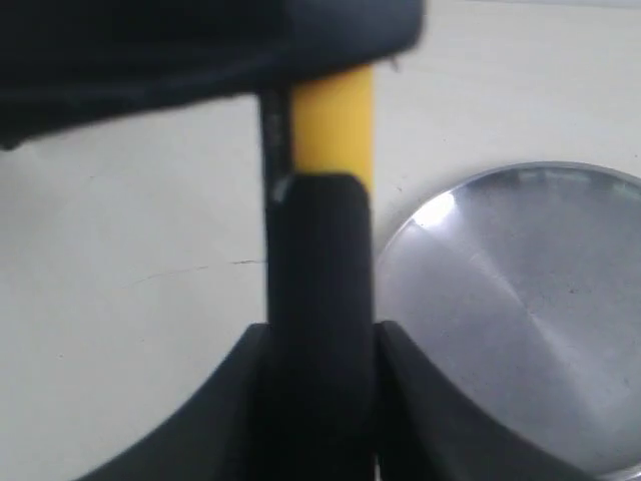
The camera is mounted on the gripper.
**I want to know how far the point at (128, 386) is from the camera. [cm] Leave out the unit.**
41.8

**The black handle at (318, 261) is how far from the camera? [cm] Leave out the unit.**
8.6

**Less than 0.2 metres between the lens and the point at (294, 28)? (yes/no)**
Yes.

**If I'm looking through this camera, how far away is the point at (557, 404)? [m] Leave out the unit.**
0.258

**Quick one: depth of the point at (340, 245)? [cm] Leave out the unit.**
8.6

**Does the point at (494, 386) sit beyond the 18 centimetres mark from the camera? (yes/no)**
Yes.

